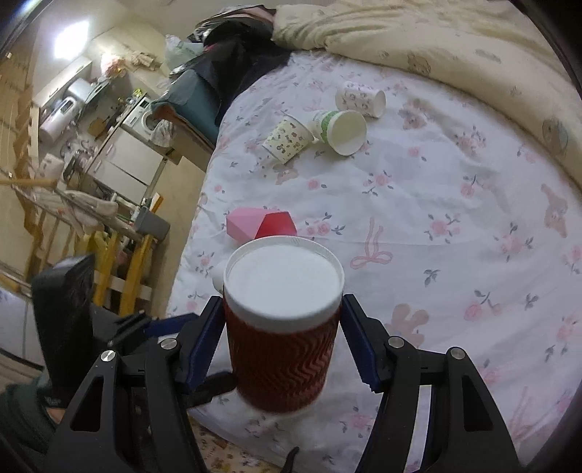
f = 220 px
- Depth to the spot at pixel (266, 173), please. Use mm. Answer in JSON.
- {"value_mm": 404}
- Give me the range from the camera to the spot at pixel (186, 126). Use mm. Answer in JSON.
- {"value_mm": 522}
- For this image, is the camera closer to the spot at pixel (233, 401) or not, when compared with the spot at pixel (227, 237)? Answer in JSON.
- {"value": true}
- What is the Euclidean distance between the spot at pixel (229, 66) and the spot at pixel (266, 173) in mm? Answer in JSON.
- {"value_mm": 590}
- Estimate the distance from the camera to the spot at pixel (229, 66). Use mm. Answer in JSON.
- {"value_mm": 624}
- Between the spot at pixel (132, 204) and the spot at pixel (358, 264), which is nearer the lens? Answer in JSON.
- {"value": "spot at pixel (358, 264)"}
